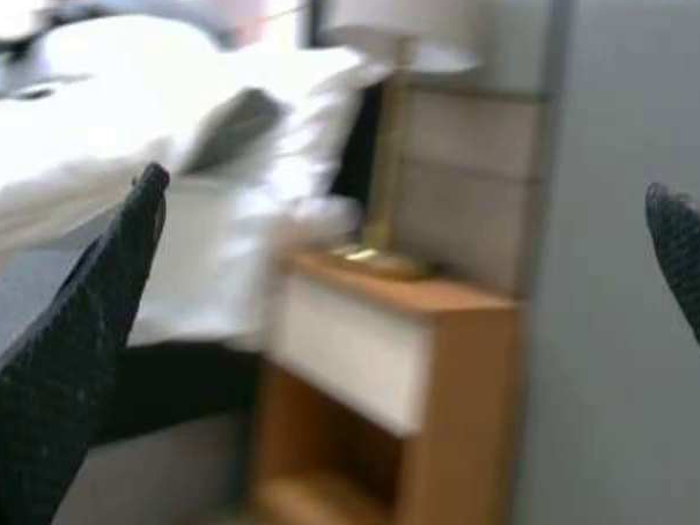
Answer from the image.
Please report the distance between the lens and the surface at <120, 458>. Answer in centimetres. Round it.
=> ~95 cm
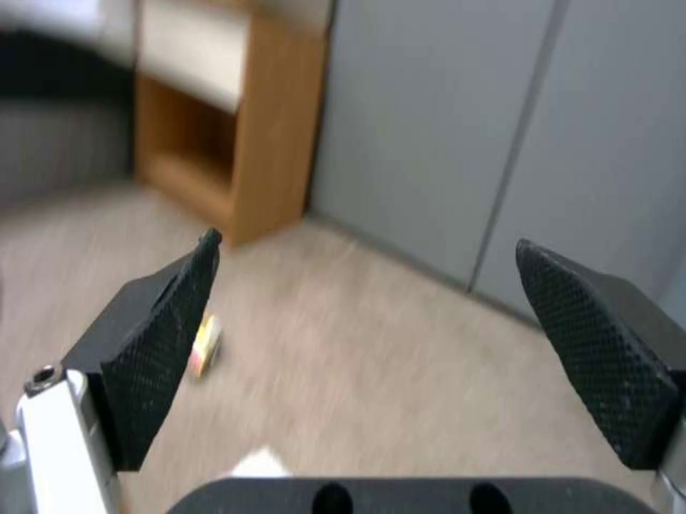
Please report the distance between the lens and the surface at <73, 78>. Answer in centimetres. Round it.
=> ~81 cm
